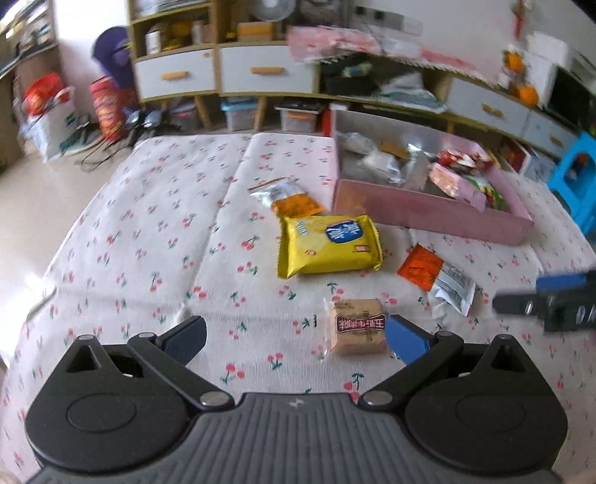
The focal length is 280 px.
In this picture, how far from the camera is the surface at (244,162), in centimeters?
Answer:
Maybe 33.9 centimeters.
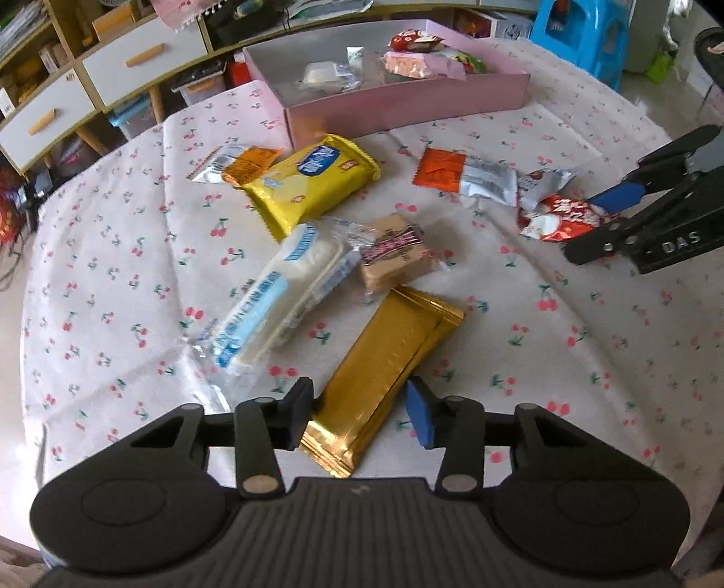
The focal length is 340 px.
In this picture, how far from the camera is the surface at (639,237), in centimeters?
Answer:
Maybe 11.7 centimeters.
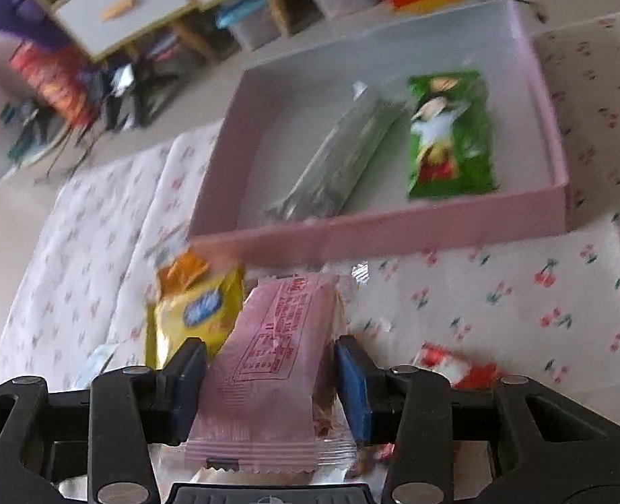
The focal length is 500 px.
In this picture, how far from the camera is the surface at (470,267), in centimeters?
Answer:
Maybe 29.1 centimeters.
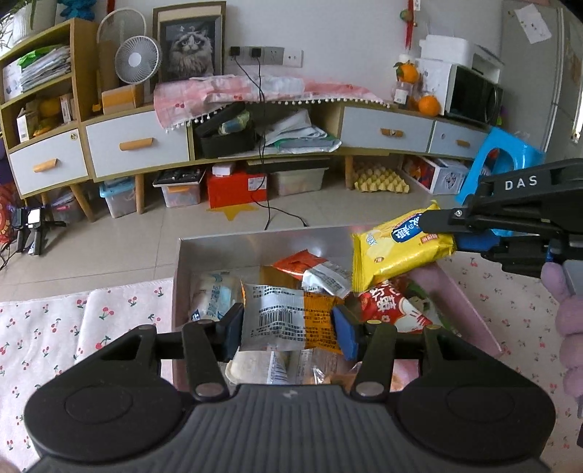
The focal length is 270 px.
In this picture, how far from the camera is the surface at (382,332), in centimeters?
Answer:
Maybe 9.1 centimeters.
